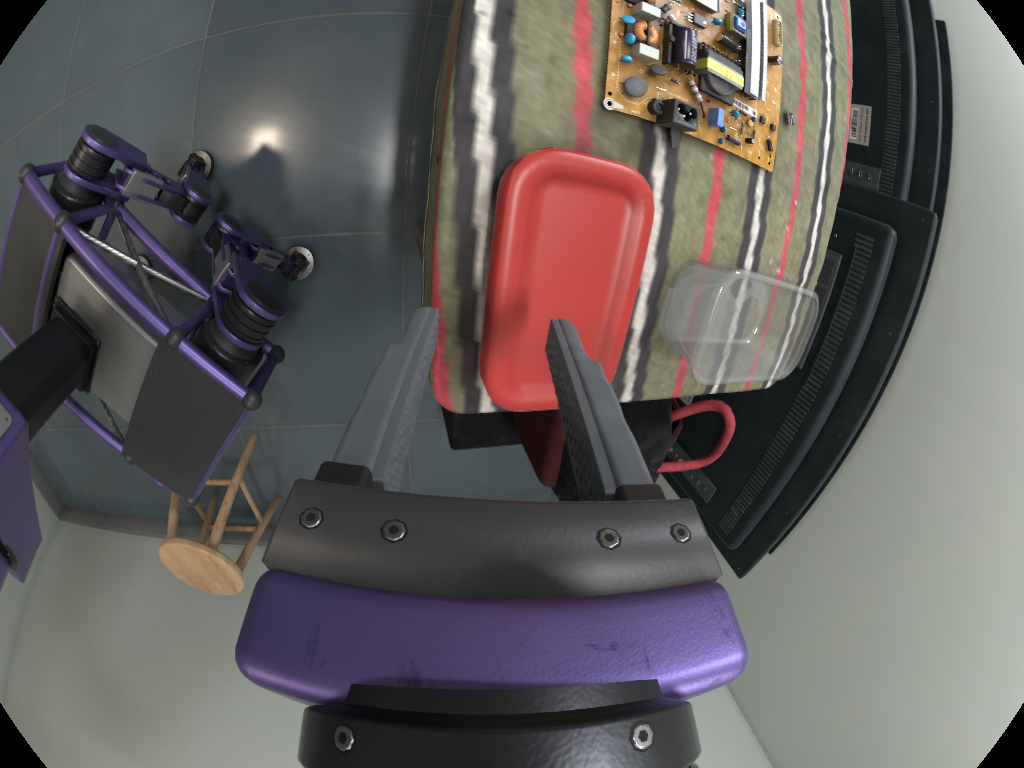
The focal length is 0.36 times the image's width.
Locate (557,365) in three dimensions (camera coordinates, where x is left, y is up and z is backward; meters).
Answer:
(-0.018, 0.007, -0.144)

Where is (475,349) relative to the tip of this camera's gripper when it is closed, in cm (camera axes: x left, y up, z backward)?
(1.6, -0.2, -7.9)

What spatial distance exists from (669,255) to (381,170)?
794 millimetres

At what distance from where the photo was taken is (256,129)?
1.895 feet

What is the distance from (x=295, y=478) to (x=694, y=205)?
55.16 inches

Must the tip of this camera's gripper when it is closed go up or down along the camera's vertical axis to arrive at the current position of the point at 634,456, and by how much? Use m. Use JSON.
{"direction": "down", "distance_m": 0.045}

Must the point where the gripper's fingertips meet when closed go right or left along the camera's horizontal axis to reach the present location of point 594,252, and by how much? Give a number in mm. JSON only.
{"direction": "right", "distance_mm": 58}

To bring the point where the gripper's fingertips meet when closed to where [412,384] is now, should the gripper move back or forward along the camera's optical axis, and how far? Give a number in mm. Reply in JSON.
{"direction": "back", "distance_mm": 58}

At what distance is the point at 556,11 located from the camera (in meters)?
0.13

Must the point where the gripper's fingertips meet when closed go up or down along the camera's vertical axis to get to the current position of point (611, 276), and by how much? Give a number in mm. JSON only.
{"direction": "up", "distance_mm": 42}

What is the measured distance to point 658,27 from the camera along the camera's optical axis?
0.468ft

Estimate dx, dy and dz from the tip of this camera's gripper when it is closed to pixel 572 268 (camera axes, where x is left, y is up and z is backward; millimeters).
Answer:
(-45, 43, -41)

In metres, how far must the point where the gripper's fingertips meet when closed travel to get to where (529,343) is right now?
0.06

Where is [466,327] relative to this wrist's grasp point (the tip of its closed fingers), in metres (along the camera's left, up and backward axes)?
(0.021, 0.011, -0.068)

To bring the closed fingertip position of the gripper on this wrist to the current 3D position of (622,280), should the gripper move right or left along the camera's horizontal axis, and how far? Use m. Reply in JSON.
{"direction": "right", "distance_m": 0.079}

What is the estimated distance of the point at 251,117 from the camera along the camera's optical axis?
554mm

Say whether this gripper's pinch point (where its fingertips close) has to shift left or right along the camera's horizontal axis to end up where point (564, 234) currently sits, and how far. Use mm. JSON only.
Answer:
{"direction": "right", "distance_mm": 39}

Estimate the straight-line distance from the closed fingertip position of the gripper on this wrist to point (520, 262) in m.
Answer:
0.05

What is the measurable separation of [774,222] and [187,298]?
4.140 feet

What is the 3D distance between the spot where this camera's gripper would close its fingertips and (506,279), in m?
0.04
